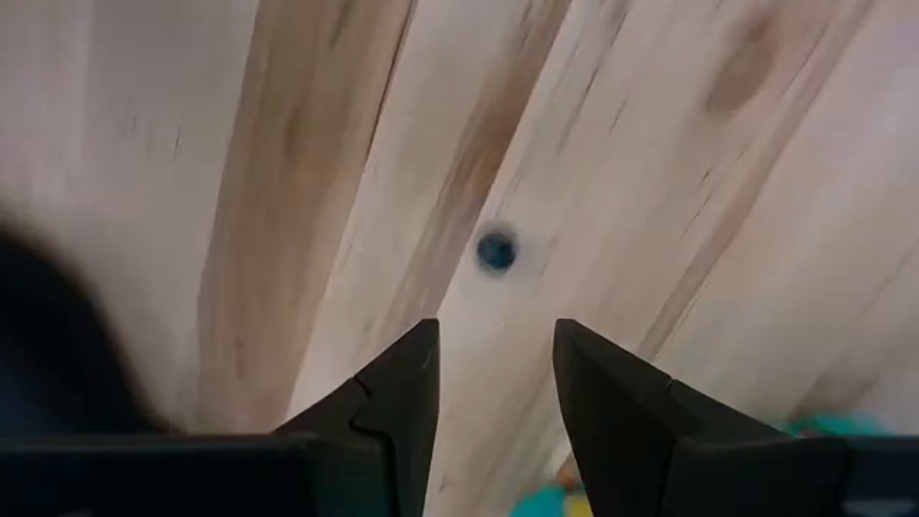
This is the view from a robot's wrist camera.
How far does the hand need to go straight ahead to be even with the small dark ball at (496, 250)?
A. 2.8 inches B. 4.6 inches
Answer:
A.
